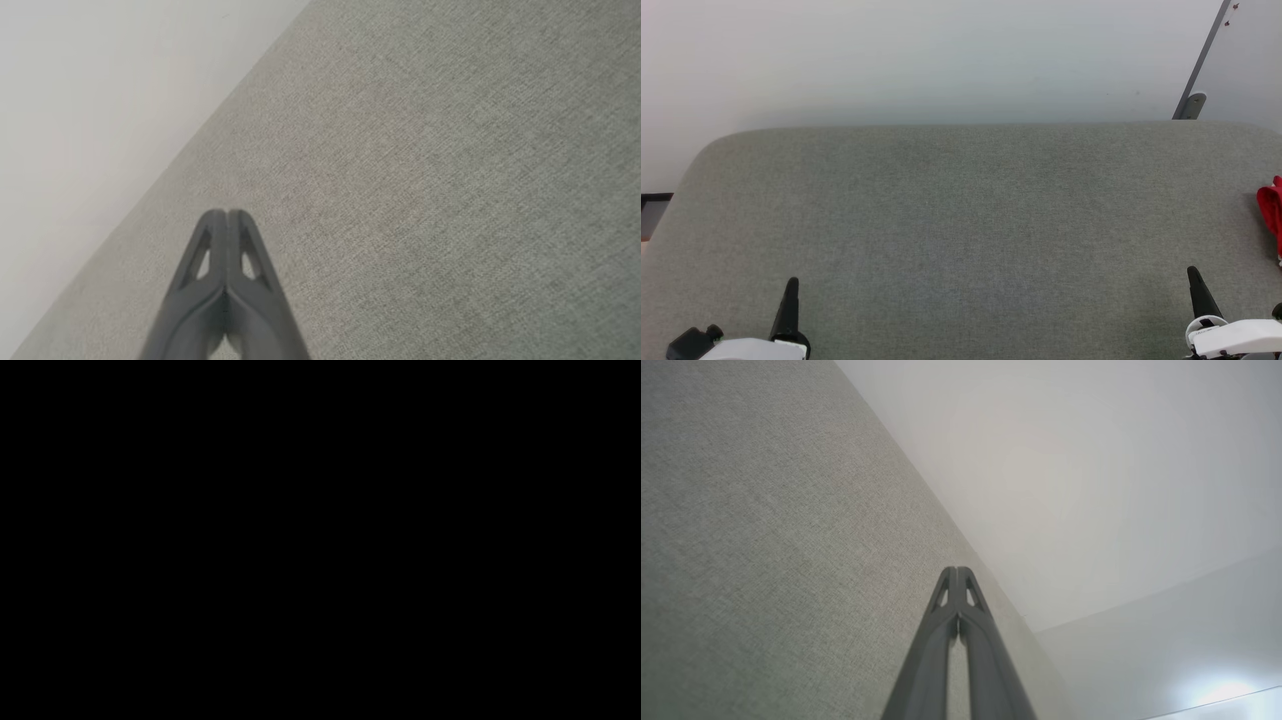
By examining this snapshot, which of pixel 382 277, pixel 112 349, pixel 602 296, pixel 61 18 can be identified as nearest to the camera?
pixel 602 296

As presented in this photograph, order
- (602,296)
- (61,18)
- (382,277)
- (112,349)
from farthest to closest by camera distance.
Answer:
(61,18) > (112,349) > (382,277) > (602,296)

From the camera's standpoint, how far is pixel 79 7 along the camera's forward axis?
0.452m

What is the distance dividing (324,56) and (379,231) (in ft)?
0.510

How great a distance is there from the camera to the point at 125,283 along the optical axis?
0.378 metres

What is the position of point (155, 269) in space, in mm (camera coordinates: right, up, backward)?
(-135, -76, -345)

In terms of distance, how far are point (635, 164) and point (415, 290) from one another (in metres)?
0.084

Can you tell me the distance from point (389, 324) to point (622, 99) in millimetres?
116

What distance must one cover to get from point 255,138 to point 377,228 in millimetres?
146

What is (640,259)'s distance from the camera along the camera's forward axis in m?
0.149

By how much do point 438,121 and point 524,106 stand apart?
36 millimetres

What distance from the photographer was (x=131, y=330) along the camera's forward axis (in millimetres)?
324

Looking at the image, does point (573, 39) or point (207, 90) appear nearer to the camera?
point (573, 39)

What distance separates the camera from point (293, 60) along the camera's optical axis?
34.7 cm

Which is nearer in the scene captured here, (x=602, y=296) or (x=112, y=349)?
(x=602, y=296)

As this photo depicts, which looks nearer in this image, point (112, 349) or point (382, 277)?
point (382, 277)

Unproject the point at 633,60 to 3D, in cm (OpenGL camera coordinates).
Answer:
(10.8, 4.2, -17.3)

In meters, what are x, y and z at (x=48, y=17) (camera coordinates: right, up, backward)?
(-0.313, 0.189, -0.440)

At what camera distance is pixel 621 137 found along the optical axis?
16.5 cm

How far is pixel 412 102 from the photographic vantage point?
0.233m

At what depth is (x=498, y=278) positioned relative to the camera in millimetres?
171

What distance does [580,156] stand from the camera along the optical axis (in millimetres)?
171

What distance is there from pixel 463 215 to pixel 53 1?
487 millimetres
